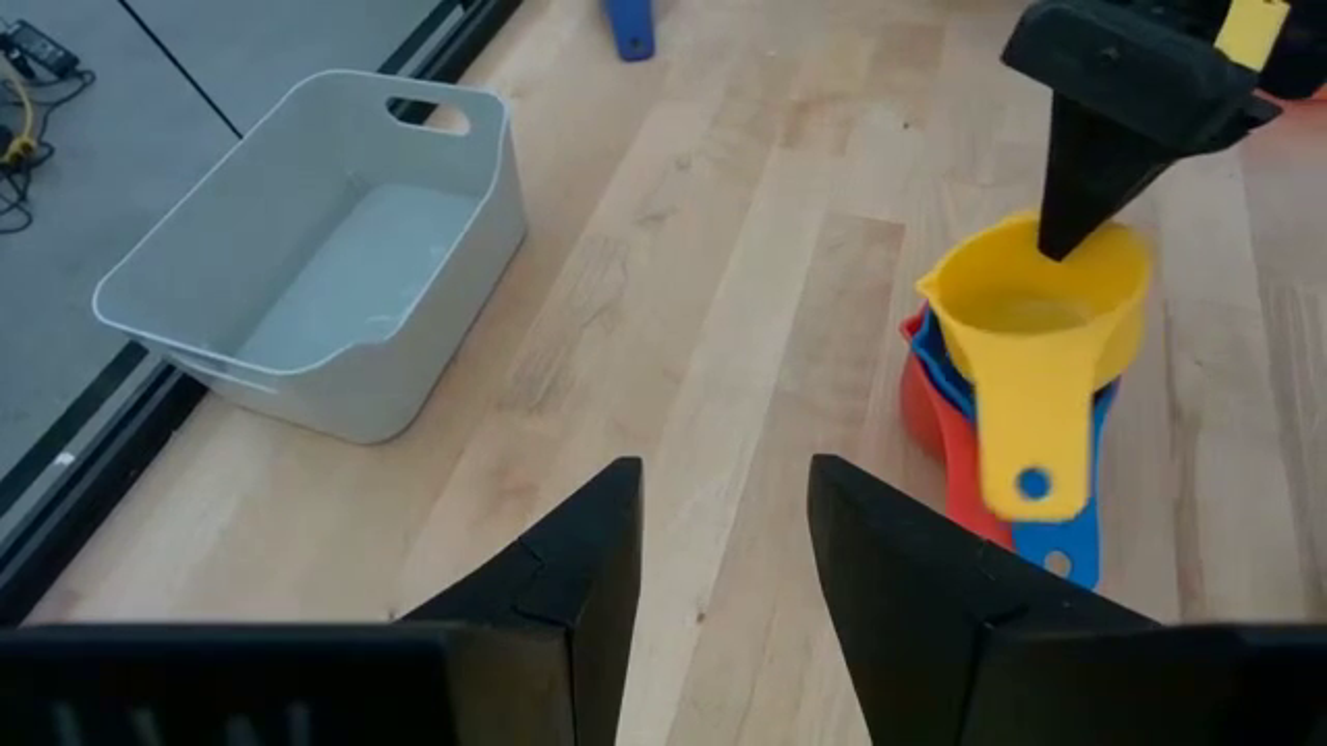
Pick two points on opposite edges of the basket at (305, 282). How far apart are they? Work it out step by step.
Real span ≈ 15.3 cm
Edges: (222, 162), (473, 316)
Apparent span = √((473 - 222)² + (316 - 162)²) = 294 px
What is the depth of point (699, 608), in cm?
29.2
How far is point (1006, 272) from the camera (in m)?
0.288
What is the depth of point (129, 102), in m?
2.084
